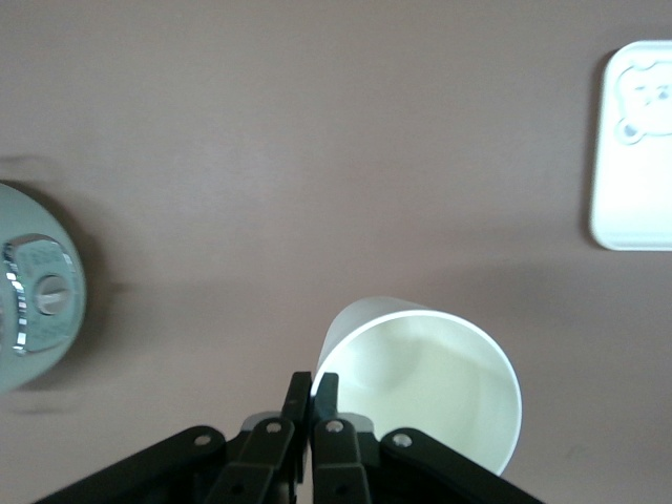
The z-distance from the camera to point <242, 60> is 45.5cm.
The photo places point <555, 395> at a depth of 49.3cm.
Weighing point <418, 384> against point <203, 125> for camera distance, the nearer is point <418, 384>.
